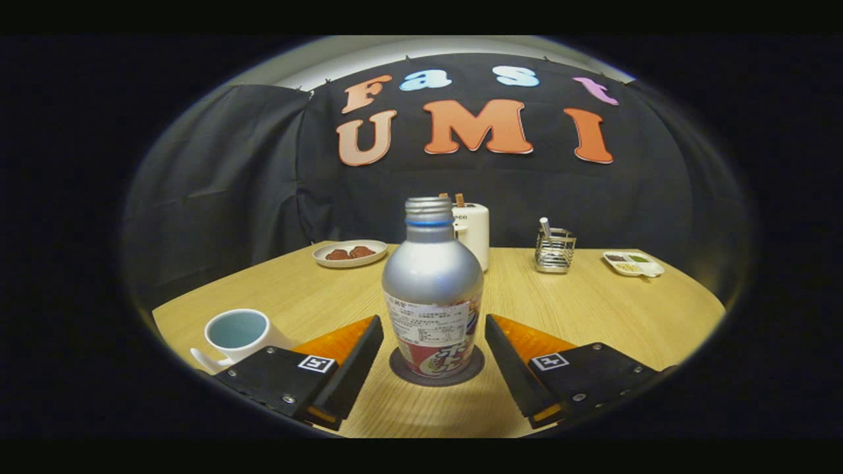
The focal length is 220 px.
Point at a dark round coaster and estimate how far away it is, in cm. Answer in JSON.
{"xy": [436, 381], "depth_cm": 16.1}
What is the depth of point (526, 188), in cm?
68.5
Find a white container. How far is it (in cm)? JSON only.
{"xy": [473, 234], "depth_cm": 39.6}
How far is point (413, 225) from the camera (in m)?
0.14
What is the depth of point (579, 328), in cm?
21.8
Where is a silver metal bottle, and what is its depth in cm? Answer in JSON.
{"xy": [433, 289], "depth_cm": 12.6}
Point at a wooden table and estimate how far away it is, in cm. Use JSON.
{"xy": [593, 309], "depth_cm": 24.7}
